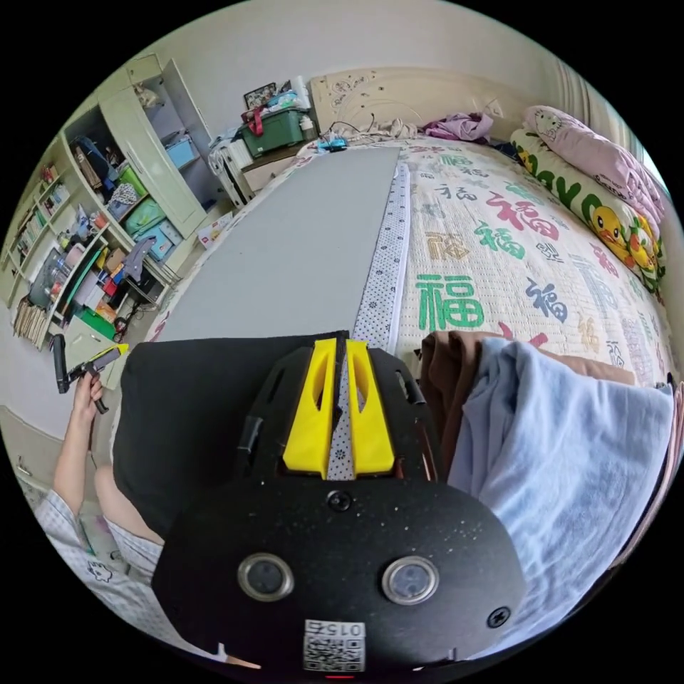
Depth estimate for the grey board at (286, 249), please. (Unit: mm) Leave out the unit.

460

Could you estimate how far the bed at (499, 235) is from the camera? (Unit: mm) Leave out the unit.

348

Give me the difference in range between the spot at (353, 271) and the spot at (313, 423), the first being farther. (Unit: mm) Leave out the unit.

306

